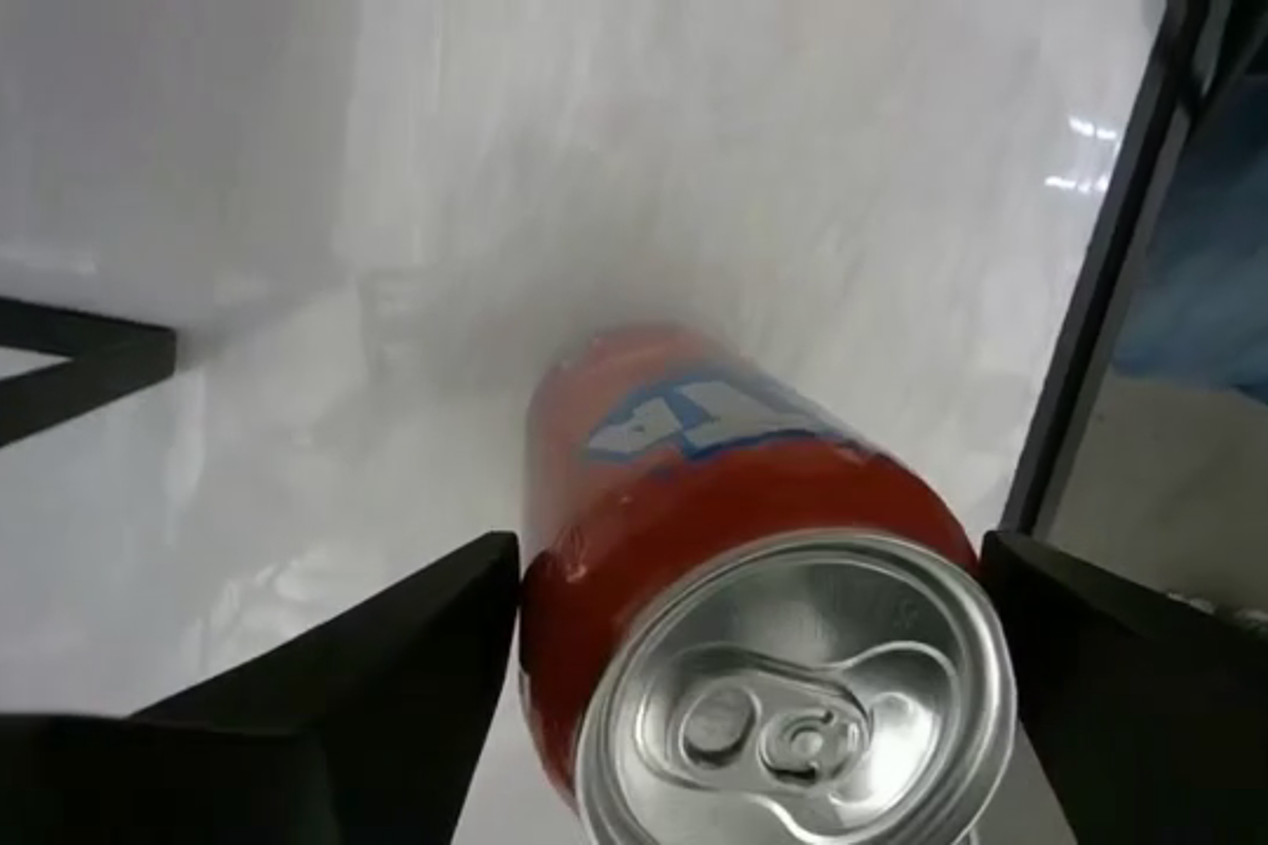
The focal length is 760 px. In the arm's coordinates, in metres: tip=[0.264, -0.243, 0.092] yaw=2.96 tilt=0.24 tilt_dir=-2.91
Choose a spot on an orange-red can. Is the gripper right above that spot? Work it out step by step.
Orange-red can: pixel (712, 472)
Going straight down, the gripper lands at: (741, 563)
Error right in the image ~ -0.009 m
Error up in the image ~ 0.019 m
Image right, in the arm's axes = (cos(yaw), sin(yaw)) = (cos(2.96), sin(2.96)) = (-0.984, 0.181)
Image up, in the arm's axes = (-sin(yaw), cos(yaw)) = (-0.181, -0.984)
Move = error right * image right + error up * image up = -0.009 * (-0.984, 0.181) + 0.019 * (-0.181, -0.984) = (0.005, -0.020) m
Target = tip + move = (0.264, -0.243) + (0.005, -0.020) = (0.269, -0.263) m
Distance to move = sqrt(0.005**2 + (-0.020)**2) = 0.021 m
Lined up (within 0.02 m)? 0.021 >= 0.02, so no
